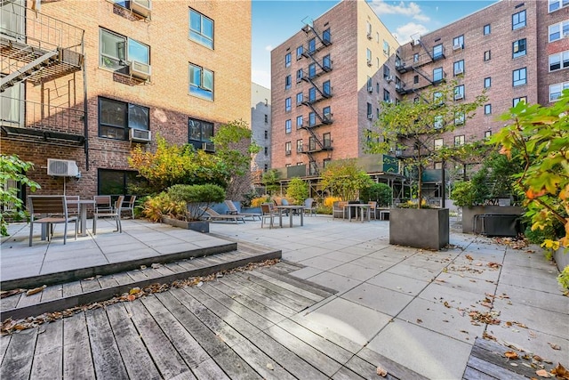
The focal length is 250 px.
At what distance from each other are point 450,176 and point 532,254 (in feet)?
53.7

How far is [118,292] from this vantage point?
105 inches

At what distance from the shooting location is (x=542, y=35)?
18.5 meters

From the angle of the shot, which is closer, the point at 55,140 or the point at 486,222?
the point at 486,222

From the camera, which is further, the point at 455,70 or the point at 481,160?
the point at 455,70

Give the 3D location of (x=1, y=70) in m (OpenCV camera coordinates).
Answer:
(-8.64, -3.64, 7.62)

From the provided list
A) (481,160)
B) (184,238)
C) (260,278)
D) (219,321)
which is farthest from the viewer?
(481,160)

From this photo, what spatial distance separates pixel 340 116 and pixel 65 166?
19.1m

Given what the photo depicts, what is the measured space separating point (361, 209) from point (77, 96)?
11.5 meters

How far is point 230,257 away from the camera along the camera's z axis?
3967 mm

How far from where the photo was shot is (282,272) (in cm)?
360

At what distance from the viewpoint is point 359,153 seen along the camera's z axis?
20.3m

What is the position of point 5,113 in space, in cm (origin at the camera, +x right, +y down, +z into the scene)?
(-867, -238, 777)

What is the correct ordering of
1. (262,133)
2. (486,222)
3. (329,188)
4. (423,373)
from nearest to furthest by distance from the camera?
(423,373) → (486,222) → (329,188) → (262,133)

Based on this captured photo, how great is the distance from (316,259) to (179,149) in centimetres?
904

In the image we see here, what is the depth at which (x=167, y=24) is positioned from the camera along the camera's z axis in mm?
11312

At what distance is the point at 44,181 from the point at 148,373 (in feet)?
32.2

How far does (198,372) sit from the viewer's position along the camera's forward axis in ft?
5.21

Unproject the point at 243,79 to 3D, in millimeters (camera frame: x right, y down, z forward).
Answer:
(-2329, -6212, 14070)

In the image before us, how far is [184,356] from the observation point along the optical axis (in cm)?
174

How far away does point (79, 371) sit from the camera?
1588 mm

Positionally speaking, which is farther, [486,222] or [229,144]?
[229,144]

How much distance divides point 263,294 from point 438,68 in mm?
29099
